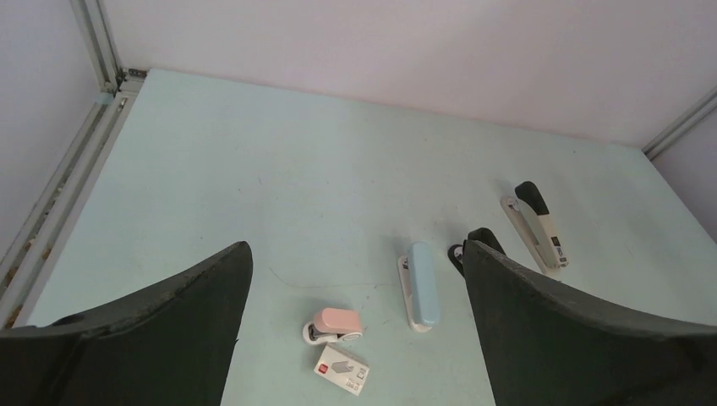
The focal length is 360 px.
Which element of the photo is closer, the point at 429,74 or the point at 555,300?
the point at 555,300

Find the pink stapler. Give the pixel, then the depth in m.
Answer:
(336, 325), 0.383 m

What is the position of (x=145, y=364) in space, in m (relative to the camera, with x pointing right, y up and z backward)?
(-0.045, -0.034, -0.075)

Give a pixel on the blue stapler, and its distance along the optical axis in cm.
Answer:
[419,287], 44.3 cm

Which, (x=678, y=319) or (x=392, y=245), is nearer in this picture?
(x=392, y=245)

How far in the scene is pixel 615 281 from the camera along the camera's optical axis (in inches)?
23.41

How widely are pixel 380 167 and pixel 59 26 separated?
488mm

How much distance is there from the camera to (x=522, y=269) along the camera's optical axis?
0.350 feet

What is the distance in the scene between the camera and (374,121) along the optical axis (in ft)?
2.262

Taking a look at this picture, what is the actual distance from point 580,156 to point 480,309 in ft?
2.698

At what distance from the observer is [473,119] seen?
780mm

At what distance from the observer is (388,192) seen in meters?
0.586

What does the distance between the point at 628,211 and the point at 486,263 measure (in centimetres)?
77.8

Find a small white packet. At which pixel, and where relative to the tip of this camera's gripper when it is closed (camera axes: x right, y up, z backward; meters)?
[342,369], offset (-0.017, -0.158, -0.237)

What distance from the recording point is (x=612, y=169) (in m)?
0.803

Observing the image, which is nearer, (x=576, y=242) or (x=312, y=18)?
(x=312, y=18)

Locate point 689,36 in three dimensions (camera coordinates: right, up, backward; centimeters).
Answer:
(60.9, 31.0, -66.8)

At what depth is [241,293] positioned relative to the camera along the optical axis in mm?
134

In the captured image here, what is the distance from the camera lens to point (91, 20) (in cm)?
54.3

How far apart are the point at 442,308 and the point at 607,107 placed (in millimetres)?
635
